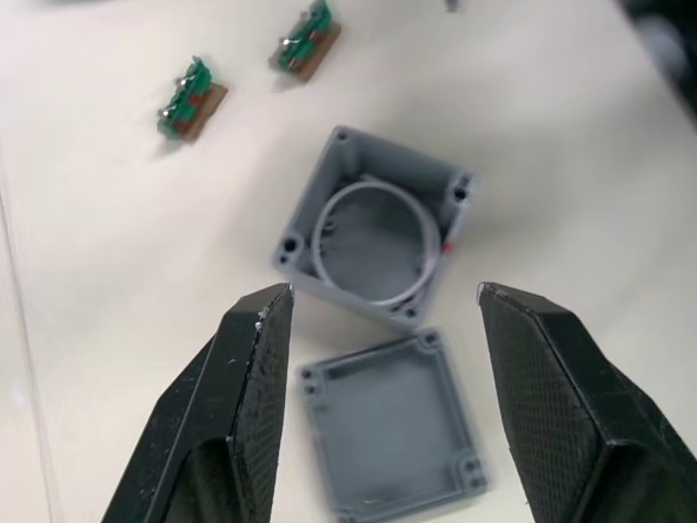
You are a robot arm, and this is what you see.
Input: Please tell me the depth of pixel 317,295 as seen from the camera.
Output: 9.3 in.
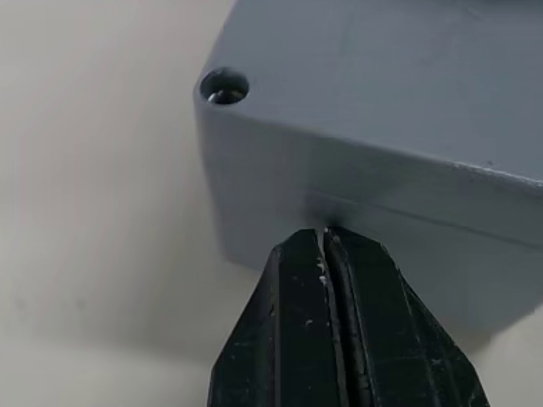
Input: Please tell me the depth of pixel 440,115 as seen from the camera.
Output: 3.2 in.
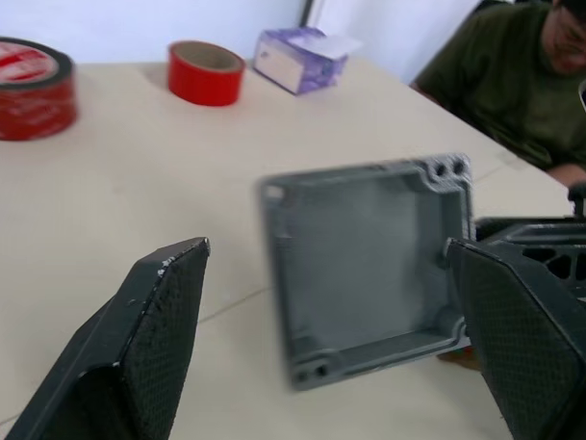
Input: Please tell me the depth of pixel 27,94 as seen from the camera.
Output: 12.7 in.
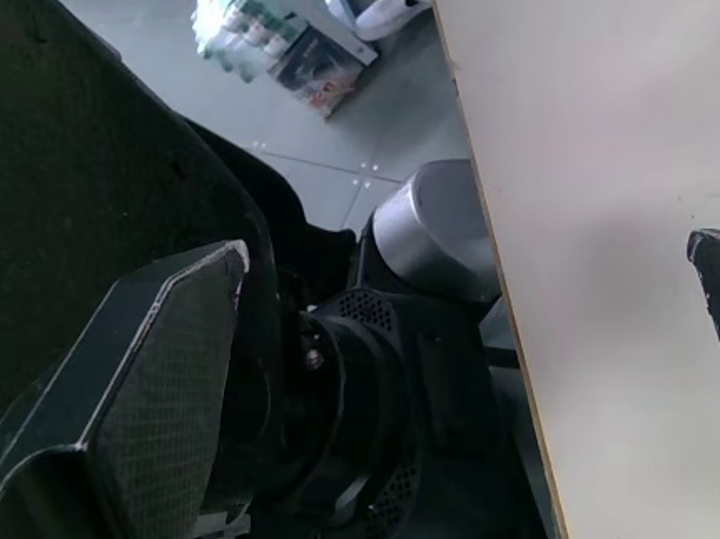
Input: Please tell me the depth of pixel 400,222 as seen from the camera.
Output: 15.9 in.
